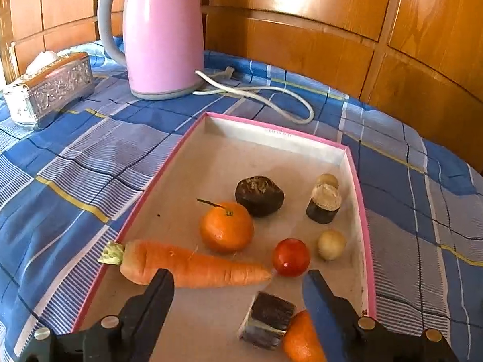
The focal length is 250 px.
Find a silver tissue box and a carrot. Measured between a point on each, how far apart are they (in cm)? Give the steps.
Silver tissue box: pixel (43, 95), depth ≈ 30.0 cm
Carrot: pixel (137, 260), depth ≈ 14.0 cm
Difference in the image plane ≈ 36.0 cm
Depth difference = 30.0 - 14.0 = 16.0 cm
Straight-line distance = √(difference in the image plane² + depth difference²) = √(36.0² + 16.0²) = 39.4 cm
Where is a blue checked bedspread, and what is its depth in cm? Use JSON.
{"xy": [33, 206], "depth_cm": 20.7}
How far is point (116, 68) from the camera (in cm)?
52.2
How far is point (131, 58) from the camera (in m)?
0.337
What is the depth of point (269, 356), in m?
0.145
